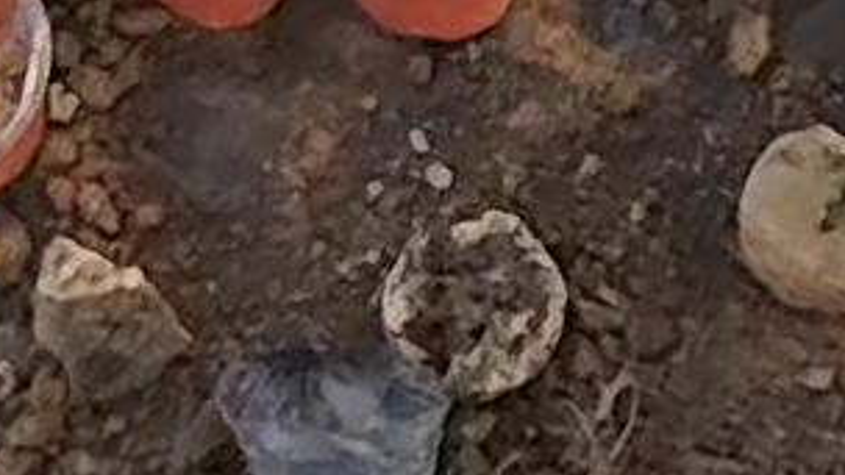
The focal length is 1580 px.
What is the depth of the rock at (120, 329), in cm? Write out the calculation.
Endpoints: (44, 247), (151, 381)
Actual span ≈ 6.4 cm
Apparent span = √((151 − 44)² + (381 − 247)²) = 171 px
Distance from the camera = focal length × actual span / apparent span = 1580 × 6.4 / 171 = 59.1 cm
